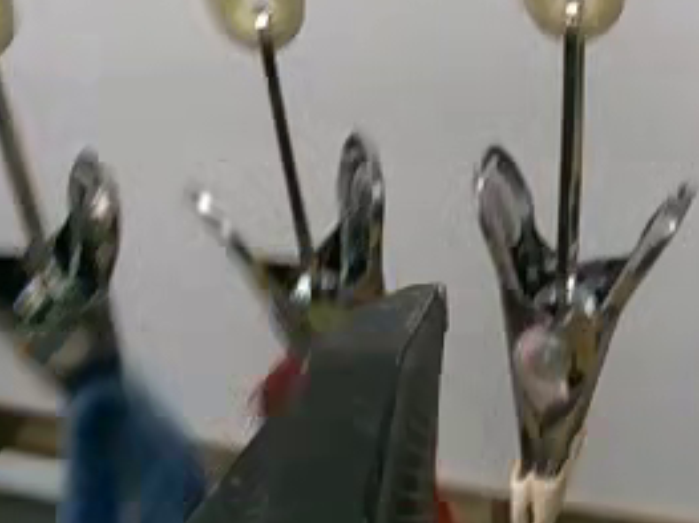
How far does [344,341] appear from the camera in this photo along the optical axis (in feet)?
0.286

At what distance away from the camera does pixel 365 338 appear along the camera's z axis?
0.087 meters

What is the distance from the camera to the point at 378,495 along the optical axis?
71 mm

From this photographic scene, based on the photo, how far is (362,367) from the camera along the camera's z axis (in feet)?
0.269
